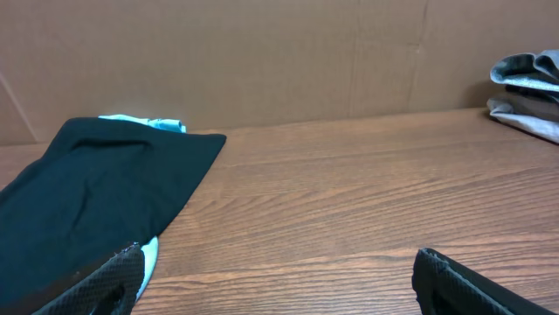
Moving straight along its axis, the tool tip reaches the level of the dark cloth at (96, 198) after 23.1 cm.
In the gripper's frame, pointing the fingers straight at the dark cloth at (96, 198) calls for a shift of 23.7 cm to the left and 13.3 cm down.
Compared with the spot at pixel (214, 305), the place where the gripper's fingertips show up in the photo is higher.
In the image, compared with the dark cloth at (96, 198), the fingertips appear lower.
